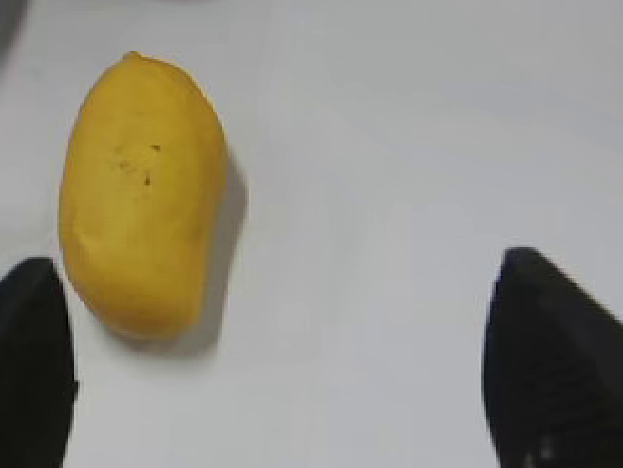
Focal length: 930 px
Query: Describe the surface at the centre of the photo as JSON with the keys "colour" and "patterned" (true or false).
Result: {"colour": "white", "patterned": false}
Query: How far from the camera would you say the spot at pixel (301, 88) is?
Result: around 443 millimetres
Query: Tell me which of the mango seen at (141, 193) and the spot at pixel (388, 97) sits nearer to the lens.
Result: the mango seen at (141, 193)
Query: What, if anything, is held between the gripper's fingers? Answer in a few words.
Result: Nothing, it's open
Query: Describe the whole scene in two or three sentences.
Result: A yellow, mango-like fruit with a few small dark specks lies on the left side of a plain, pale surface. Two dark gripper fingers reach in from the lower left and lower right, with a wide empty space between them. Parts of other greyish things just show at the top left edge.
